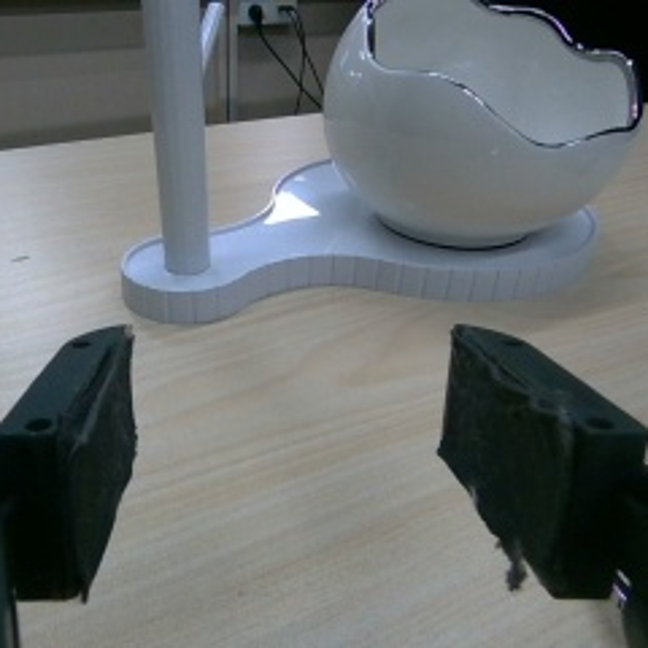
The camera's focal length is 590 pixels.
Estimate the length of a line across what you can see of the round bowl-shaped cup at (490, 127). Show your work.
Real span ≈ 12.2 cm
Edges: (324, 102), (628, 148)
Span in pixels = √((628 - 324)² + (148 - 102)²) = 307 px
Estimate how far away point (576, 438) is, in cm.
6.8
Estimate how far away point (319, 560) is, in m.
0.15
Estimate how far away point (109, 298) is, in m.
0.26
